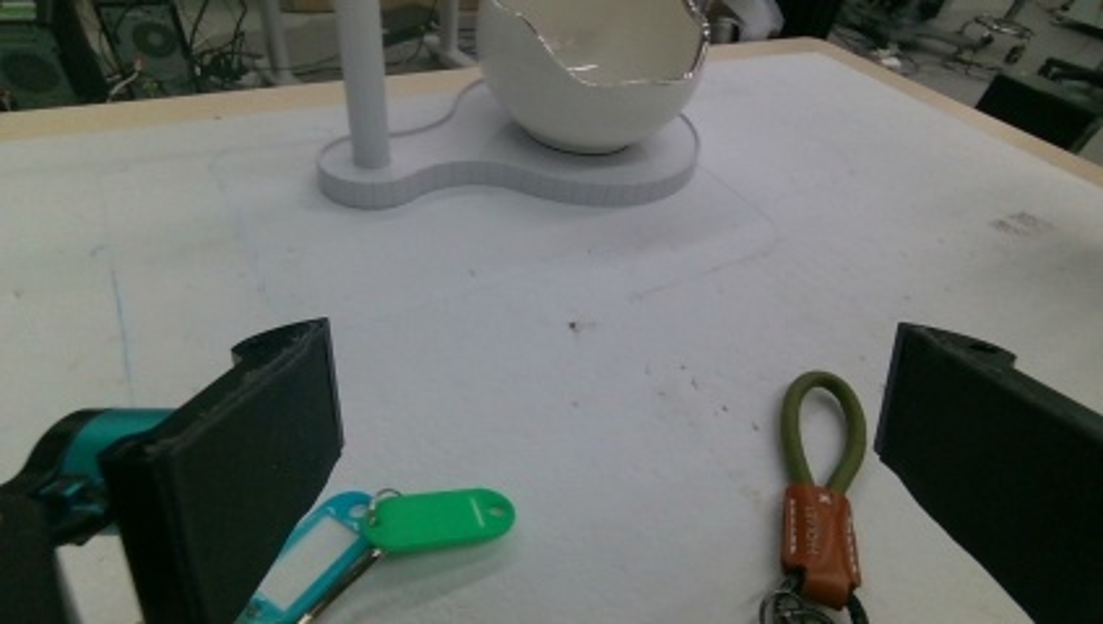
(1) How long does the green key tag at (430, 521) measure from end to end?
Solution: 0.047 meters
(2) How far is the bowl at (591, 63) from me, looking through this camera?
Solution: 0.375 meters
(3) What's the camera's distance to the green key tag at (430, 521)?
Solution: 0.174 meters
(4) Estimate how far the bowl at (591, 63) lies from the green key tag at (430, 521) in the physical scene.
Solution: 0.312 meters
